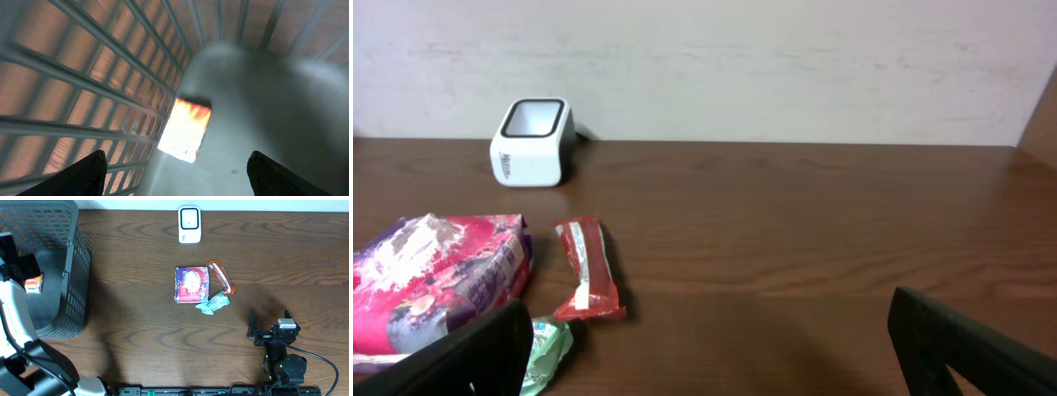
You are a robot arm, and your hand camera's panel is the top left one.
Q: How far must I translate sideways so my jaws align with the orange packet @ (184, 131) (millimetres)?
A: right: 12 millimetres
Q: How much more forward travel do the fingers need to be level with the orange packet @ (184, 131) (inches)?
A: 5 inches
